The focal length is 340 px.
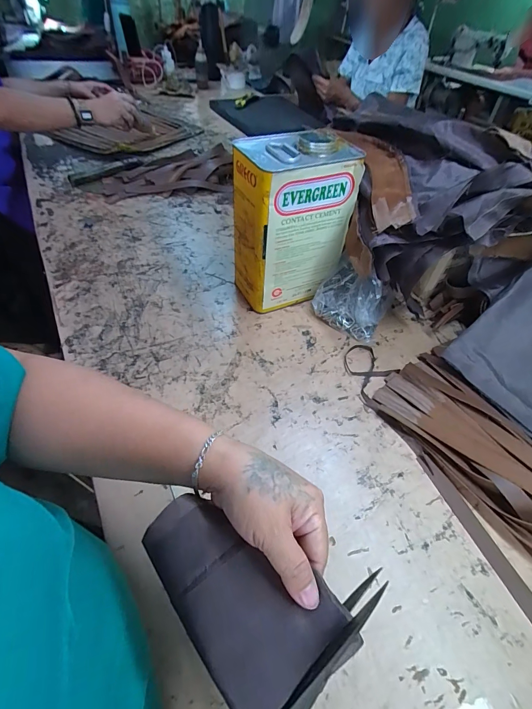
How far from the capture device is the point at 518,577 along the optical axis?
34.5 centimetres

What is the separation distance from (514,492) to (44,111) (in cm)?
122.4

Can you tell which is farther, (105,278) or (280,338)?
(105,278)

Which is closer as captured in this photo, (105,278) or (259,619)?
(259,619)

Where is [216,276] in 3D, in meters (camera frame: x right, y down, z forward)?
(-0.092, -0.143, 0.622)

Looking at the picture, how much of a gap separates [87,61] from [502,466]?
7.072 feet

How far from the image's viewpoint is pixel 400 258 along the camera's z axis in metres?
0.452

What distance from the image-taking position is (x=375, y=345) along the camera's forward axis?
0.535 metres

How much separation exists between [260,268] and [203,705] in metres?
0.470

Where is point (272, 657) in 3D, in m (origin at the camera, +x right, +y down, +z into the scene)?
(0.004, 0.182, 0.203)

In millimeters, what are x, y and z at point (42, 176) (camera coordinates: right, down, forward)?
(-551, -440, 835)

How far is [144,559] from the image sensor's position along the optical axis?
33.5 centimetres

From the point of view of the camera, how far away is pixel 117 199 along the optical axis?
0.772 m

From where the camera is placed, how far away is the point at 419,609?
32.0 cm

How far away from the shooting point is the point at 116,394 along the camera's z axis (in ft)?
0.855

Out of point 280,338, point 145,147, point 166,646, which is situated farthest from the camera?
point 145,147

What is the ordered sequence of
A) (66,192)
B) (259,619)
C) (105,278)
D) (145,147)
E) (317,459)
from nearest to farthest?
(259,619) < (317,459) < (105,278) < (66,192) < (145,147)

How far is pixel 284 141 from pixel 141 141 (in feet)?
2.387

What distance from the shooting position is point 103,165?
86.7 cm

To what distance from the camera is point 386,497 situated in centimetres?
38.7

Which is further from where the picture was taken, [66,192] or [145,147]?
[145,147]

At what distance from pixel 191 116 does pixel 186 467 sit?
4.291 feet

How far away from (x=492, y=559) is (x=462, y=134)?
1.705ft
